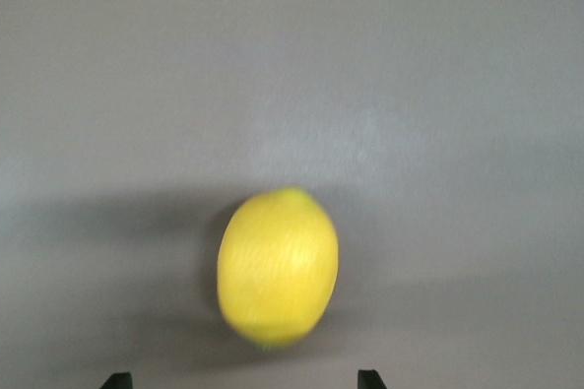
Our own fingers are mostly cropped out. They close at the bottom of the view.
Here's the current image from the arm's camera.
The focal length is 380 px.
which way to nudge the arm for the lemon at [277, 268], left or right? Easy: right.
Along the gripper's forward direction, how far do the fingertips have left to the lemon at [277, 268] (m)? Around 0.020 metres forward.
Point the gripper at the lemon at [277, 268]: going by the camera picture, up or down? Camera frame says up.
